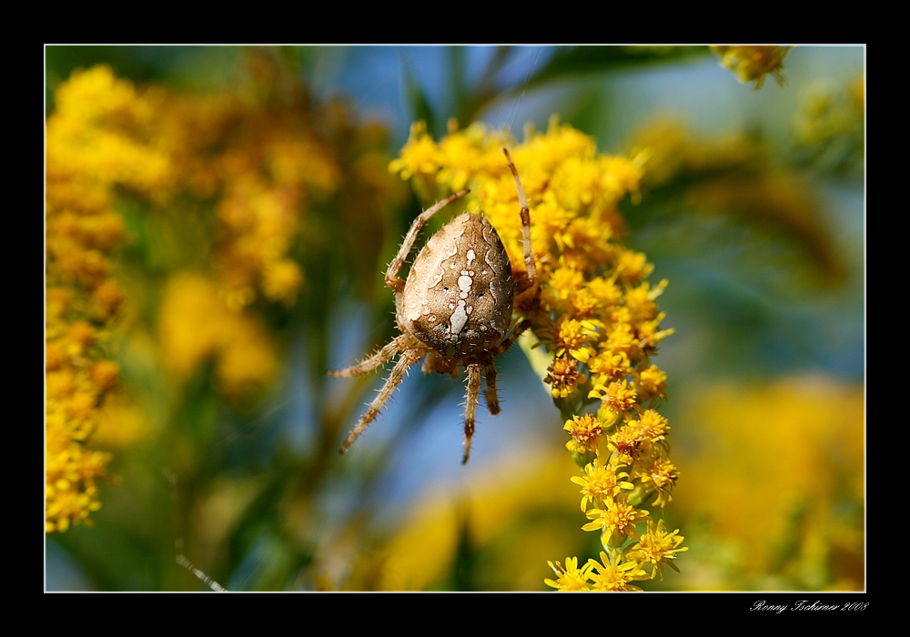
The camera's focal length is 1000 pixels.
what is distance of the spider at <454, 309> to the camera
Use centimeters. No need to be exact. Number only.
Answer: 8
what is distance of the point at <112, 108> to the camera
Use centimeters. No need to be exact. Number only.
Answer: 9
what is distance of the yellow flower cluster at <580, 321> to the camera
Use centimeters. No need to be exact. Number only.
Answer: 8
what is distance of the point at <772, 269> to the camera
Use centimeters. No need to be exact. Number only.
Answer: 10
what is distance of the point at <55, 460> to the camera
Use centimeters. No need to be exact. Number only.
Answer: 8
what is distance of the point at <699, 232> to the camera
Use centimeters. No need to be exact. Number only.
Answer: 10
